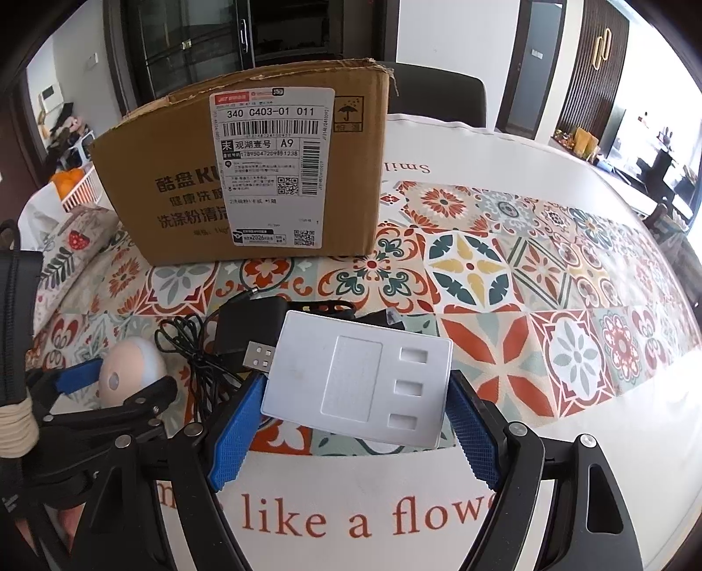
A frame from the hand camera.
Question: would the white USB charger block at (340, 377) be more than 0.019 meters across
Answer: Yes

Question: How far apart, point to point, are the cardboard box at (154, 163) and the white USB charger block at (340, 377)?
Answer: That's roughly 0.190 meters.

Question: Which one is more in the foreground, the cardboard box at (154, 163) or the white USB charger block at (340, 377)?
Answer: The white USB charger block, it seems.

